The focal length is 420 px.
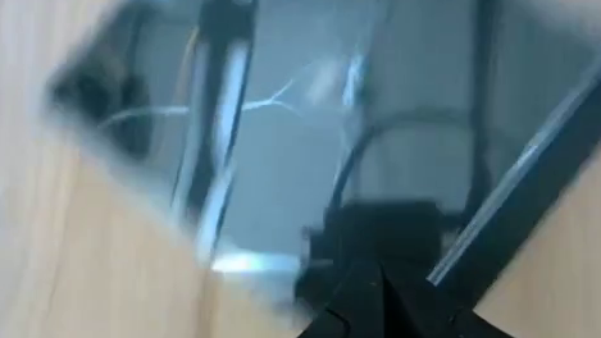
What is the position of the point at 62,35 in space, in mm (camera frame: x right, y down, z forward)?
(-86, -48, 161)

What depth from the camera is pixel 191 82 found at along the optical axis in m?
0.153

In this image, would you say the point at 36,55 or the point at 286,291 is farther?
the point at 36,55

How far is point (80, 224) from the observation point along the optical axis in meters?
0.148

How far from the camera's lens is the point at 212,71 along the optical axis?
0.152 meters

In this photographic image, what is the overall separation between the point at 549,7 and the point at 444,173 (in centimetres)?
6.6

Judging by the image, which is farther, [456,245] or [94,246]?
[94,246]

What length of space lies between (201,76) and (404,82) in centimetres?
7.1

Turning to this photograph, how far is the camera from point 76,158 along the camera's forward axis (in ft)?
0.499

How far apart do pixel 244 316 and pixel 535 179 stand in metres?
0.102

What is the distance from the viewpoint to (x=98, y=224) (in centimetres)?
14.7

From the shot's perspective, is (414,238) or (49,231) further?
(49,231)

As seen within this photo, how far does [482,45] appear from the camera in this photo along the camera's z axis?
0.136m

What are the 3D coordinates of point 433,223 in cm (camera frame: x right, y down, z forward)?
(4.2, 1.7, 12.8)

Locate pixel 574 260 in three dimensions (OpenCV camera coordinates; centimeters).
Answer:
(8.4, 2.8, 11.9)

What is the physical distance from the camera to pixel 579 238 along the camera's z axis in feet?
0.392

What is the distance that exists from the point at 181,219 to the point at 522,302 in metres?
0.115

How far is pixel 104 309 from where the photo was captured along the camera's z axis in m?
0.142

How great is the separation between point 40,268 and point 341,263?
104 mm

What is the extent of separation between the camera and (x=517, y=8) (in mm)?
137

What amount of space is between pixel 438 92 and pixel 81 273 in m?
0.135
